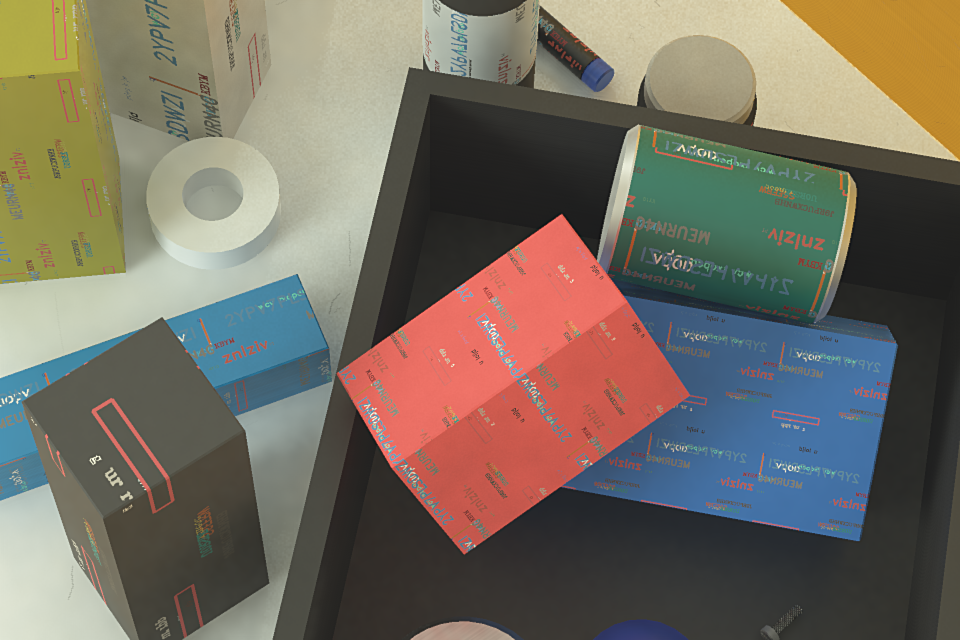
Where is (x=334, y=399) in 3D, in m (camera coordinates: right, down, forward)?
(-0.067, 0.036, 1.197)

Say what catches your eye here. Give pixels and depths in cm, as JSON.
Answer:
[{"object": "can", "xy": [727, 224], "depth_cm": 120.3}]

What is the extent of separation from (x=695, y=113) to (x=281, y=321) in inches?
9.08

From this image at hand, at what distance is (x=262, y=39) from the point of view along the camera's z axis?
1383 mm

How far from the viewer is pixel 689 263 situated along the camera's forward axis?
1.211 m

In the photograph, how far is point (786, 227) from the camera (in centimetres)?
120.3

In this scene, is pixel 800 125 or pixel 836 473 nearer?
pixel 836 473

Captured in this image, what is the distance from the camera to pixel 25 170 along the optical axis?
1.255 metres

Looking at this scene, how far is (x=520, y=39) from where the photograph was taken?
133.1cm

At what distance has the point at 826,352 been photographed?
122.5 centimetres

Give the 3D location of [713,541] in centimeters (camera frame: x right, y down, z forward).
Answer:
(11.6, 11.0, 129.5)

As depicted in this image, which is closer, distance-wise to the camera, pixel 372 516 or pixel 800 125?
pixel 372 516

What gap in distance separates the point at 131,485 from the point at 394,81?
0.381 metres

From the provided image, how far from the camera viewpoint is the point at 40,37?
1.189 m

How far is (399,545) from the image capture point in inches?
50.84

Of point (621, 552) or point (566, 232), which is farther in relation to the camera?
point (621, 552)

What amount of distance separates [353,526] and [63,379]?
20.2cm

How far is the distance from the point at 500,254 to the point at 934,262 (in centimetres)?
22.4
